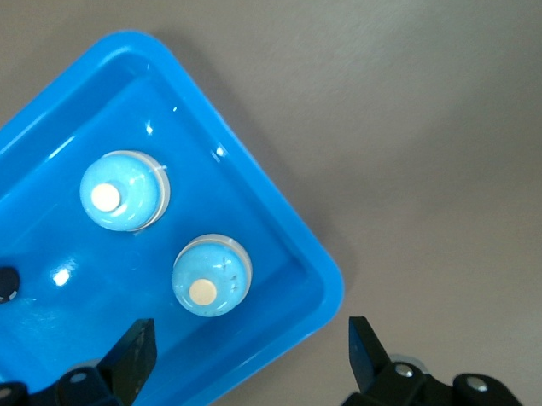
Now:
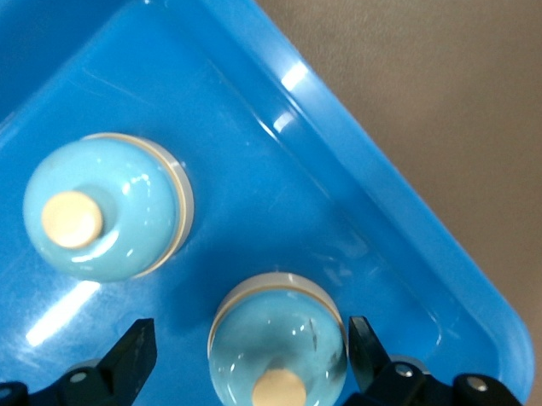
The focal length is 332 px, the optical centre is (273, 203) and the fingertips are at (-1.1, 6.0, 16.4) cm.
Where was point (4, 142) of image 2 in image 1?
[66, 150]
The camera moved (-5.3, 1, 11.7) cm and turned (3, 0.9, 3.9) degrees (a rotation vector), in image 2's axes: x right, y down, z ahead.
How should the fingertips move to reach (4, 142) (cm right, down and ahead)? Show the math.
In image 1: (66, 150)
Lens distortion: small
With the camera's turn undone = (66, 150) rotated by (-3, -0.9, -3.9) degrees = (57, 182)
Parallax in x = 57 - 4 = 53 px
Pixels from centre = 57 - 273 = -216 px
Depth = (focal length * move right - pixels from centre * move ahead) / parallax = (332 * (-5.3) - (-216) * 11.7) / 53 = (-1759.6 - (-2527.2)) / 53 = 767.6 / 53 = 14.5 cm
Right of the camera ≈ -11.9 cm
Down from the camera ≈ -2.7 cm
From the fingertips = (right, down, depth) - fingertips = (-11.9, -2.7, 14.5) - (-1.1, 6.0, 16.4) = (-10.8, -8.7, -1.9) cm
Would the fingertips close on that exact spot? no
